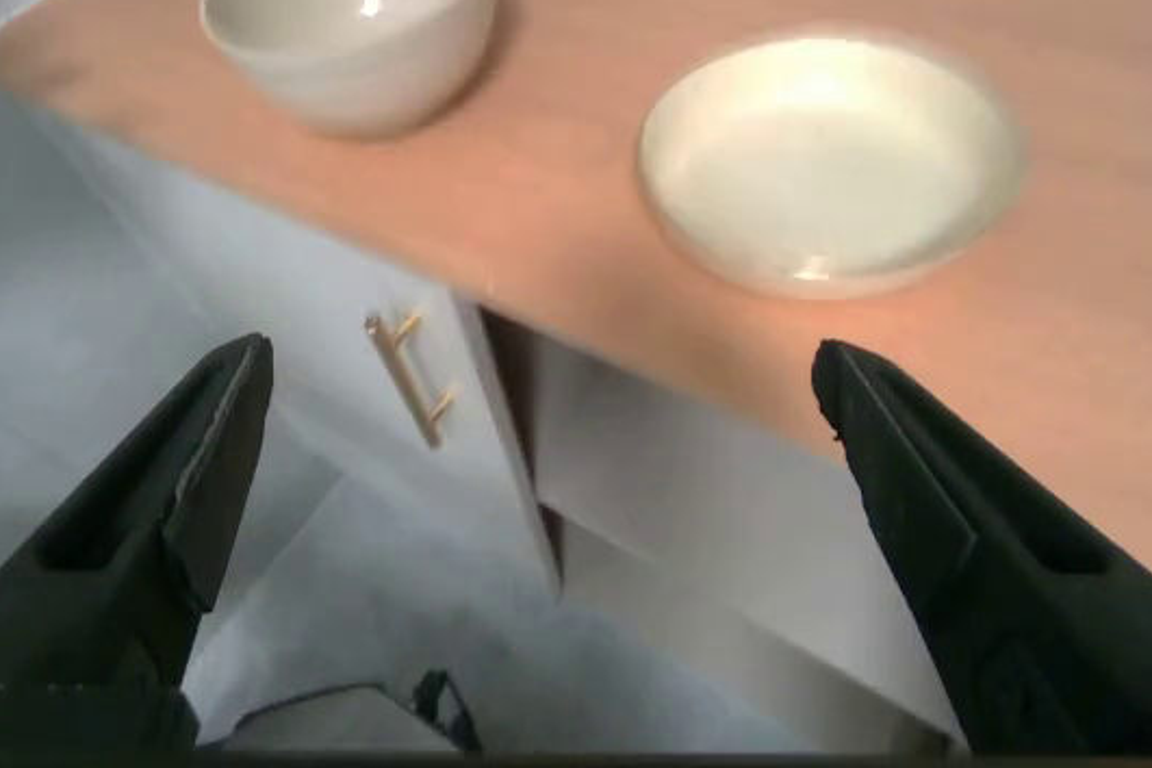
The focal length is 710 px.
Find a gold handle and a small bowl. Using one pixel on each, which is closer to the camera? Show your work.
Gold handle: at (385, 337), depth ~ 40.5 cm
Small bowl: at (834, 150), depth ~ 31.8 cm
Depths: 31.8 < 40.5
Closer: small bowl
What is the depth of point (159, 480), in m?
0.09
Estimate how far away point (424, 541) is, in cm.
107.1
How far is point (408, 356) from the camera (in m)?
0.47
